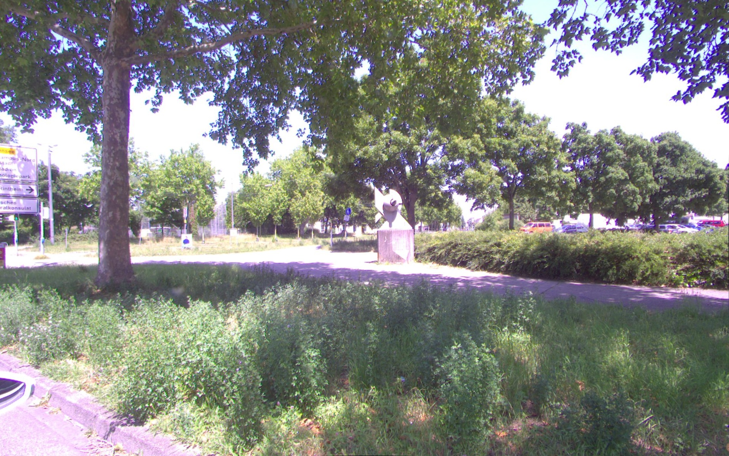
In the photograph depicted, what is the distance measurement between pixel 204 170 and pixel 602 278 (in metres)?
53.7

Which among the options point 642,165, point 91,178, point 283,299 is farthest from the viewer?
point 91,178

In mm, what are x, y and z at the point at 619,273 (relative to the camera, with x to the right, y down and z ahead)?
(6475, 937, 9489)

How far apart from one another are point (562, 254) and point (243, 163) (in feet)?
35.4

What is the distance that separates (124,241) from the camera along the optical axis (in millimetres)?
8429

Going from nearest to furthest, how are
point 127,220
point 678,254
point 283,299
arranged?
point 283,299 → point 127,220 → point 678,254

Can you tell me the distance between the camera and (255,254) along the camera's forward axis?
77.8 feet

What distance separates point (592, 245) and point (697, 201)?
31598 mm

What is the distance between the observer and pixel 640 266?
30.2 ft

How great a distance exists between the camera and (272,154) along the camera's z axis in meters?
13.1

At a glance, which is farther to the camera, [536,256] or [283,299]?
[536,256]

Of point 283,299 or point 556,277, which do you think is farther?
point 556,277

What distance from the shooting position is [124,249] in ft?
27.7

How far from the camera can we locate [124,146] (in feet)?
27.5

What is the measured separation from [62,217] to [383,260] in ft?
197

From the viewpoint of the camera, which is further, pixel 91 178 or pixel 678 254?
pixel 91 178

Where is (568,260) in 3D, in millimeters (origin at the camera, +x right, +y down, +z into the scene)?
(5529, 652, 10141)

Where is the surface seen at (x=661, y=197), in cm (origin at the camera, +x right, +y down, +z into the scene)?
(2729, -330, 3426)

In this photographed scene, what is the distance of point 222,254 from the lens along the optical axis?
82.1 feet

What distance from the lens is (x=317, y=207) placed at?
44.7 m

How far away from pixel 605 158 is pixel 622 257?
23899 millimetres

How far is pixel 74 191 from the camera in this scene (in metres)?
51.7

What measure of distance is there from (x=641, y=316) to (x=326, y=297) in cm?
492
